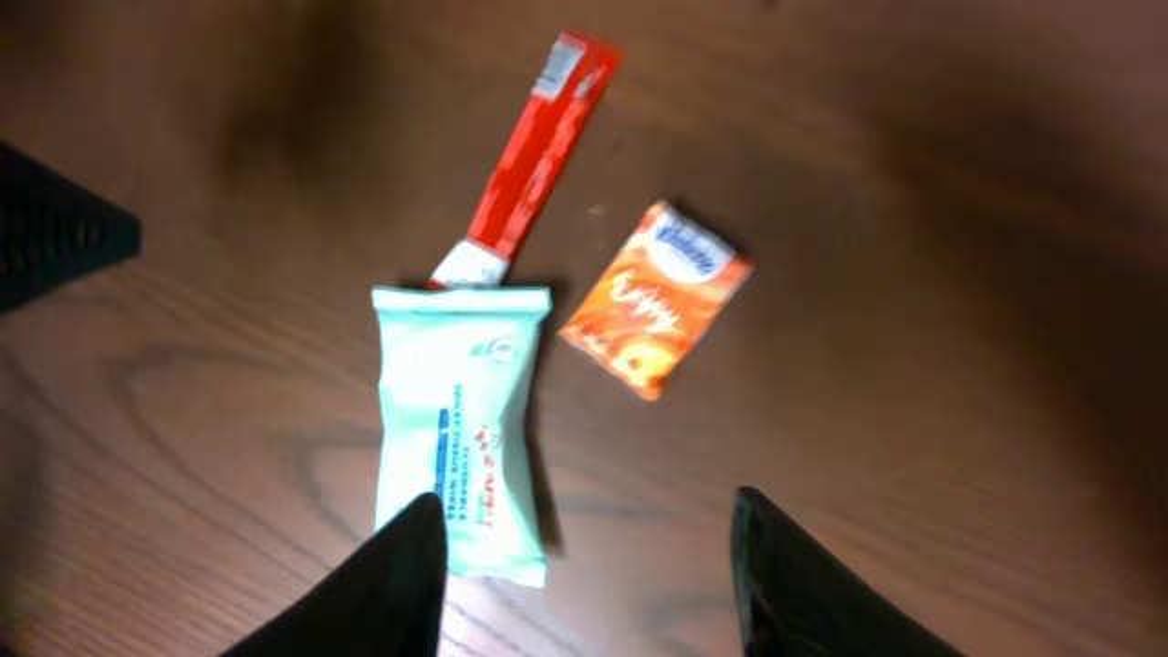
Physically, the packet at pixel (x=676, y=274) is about 72 mm in length.
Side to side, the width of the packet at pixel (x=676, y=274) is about 49 mm.
